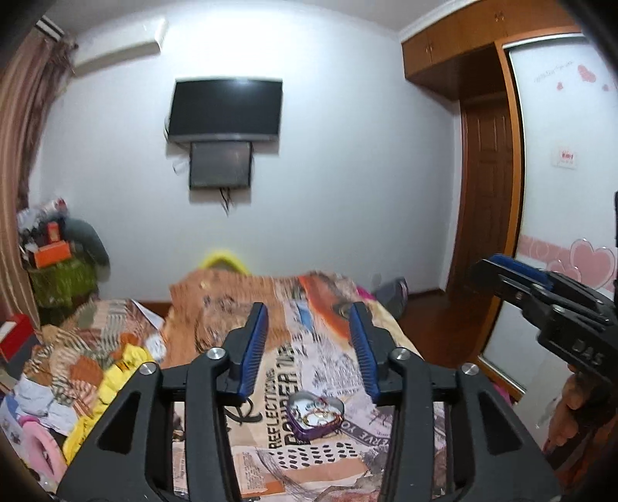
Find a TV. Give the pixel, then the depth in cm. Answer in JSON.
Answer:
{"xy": [225, 110], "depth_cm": 123.9}

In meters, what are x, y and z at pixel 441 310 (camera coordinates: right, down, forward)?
(1.239, 0.577, 1.941)

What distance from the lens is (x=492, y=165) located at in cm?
149.7

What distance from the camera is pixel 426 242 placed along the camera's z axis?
6.666 feet

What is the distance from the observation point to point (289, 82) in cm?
136.4

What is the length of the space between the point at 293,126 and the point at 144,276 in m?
1.47

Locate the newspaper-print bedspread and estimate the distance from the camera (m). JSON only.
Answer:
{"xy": [270, 386], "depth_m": 0.417}

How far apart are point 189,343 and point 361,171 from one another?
155.6 centimetres

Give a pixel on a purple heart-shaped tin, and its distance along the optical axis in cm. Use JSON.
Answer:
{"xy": [315, 415], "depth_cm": 33.2}

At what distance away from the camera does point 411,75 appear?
148.9cm

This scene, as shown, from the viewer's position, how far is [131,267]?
1334mm

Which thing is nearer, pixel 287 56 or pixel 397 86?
pixel 287 56

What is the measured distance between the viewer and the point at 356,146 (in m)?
1.62

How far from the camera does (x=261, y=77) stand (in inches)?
49.32

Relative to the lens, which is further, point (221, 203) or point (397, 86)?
point (397, 86)

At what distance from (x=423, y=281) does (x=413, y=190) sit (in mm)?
901

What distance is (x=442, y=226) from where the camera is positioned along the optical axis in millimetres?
2046

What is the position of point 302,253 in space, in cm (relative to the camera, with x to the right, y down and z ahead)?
(-5.4, 3.5, 170.0)

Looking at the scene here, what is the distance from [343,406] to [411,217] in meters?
1.85

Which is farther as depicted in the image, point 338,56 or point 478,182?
point 478,182

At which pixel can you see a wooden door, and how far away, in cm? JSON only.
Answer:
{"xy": [487, 193], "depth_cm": 159.9}

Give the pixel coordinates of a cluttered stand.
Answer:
(57, 263)
